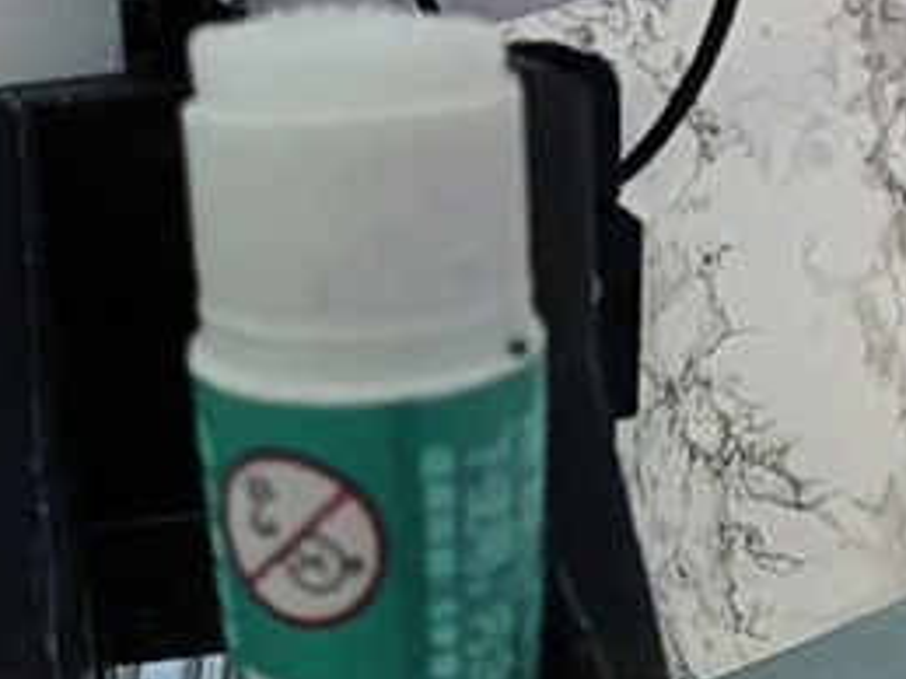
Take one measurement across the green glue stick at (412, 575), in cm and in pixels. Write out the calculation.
Physical span ≈ 1.8 cm
Edges: (218, 581), (543, 571)
Span in the image = √((543 − 218)² + (581 − 571)²) = 325 px
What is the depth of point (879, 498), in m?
0.41
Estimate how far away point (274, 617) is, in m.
0.06
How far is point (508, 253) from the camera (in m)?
0.06
